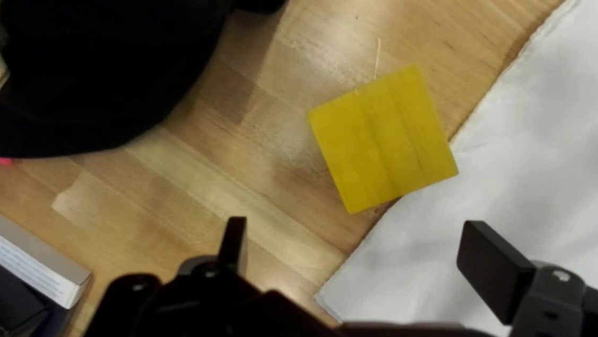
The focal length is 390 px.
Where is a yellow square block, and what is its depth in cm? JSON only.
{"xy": [383, 138], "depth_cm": 16.5}
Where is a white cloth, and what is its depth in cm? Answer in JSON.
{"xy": [539, 159], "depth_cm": 20.1}
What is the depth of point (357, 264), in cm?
23.1
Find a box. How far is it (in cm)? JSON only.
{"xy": [14, 250], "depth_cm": 24.8}
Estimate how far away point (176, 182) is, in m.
0.240
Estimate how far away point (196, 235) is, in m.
0.246
